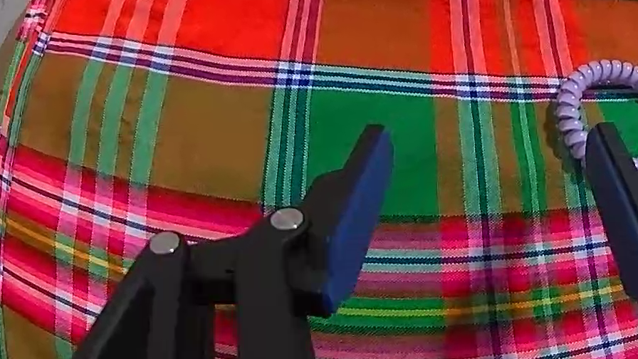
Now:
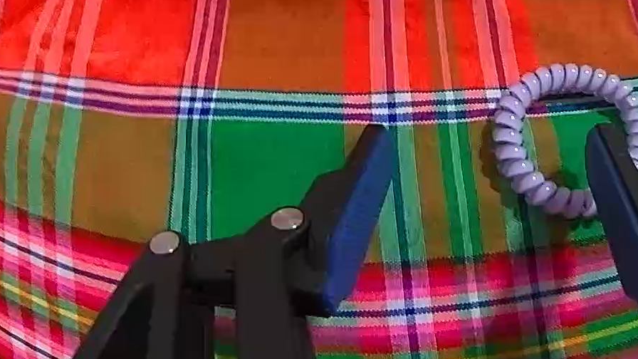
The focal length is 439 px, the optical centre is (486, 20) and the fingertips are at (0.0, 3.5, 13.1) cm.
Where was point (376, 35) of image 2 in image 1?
[456, 28]
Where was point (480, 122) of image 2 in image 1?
[544, 102]
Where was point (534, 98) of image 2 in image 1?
[587, 85]
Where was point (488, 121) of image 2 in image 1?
[551, 102]
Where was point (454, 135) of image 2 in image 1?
[523, 112]
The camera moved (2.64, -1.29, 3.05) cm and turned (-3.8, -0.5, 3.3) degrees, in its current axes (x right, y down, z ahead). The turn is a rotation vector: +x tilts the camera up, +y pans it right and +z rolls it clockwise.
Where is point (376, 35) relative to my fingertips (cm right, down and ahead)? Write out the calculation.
Same point in image 1: (456, 28)
Lens distortion: small
With the camera's turn undone = (456, 28) rotated by (3.8, 0.5, -3.3) degrees = (459, 0)
Parallax in x = 459 − 376 = 83 px
Pixels from centre = 459 − 486 = -27 px
Depth = (focal length × move right − pixels from centre × move ahead) ÷ parallax = (439 × 2.64 − (-27) × 3.05) ÷ 83 = (1158.96 − (-82.35)) ÷ 83 = 1241.31 ÷ 83 = 15.0 cm
Right of the camera = (x − centre x) × depth ÷ focal length = (376 − 486) × 15.0 ÷ 439 = -3.8 cm
Down from the camera = (y − centre y) × depth ÷ focal length = (35 − 20) × 15.0 ÷ 439 = 0.5 cm
Offset = (right, down, depth) − fingertips = (-3.8, 0.5, 15.0) − (0.0, 3.5, 13.1) = (-3.8, -3.0, 1.9) cm
Would closing now pinch that exact spot? no
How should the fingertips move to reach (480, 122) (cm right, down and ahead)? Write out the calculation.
Same point in image 1: (544, 102)
Lens distortion: small
With the camera's turn undone = (544, 102) rotated by (3.8, 0.5, -3.3) degrees = (551, 69)
Parallax in x = 551 − 480 = 71 px
Pixels from centre = 551 − 486 = 65 px
Depth = (focal length × move right − pixels from centre × move ahead) ÷ parallax = (439 × 2.64 − 65 × 3.05) ÷ 71 = (1158.96 − 198.25) ÷ 71 = 960.71 ÷ 71 = 13.5 cm
Right of the camera = (x − centre x) × depth ÷ focal length = (480 − 486) × 13.5 ÷ 439 = -0.2 cm
Down from the camera = (y − centre y) × depth ÷ focal length = (122 − 20) × 13.5 ÷ 439 = 3.1 cm
Offset = (right, down, depth) − fingertips = (-0.2, 3.1, 13.5) − (0.0, 3.5, 13.1) = (-0.2, -0.4, 0.4) cm
Would closing now pinch that exact spot? maybe
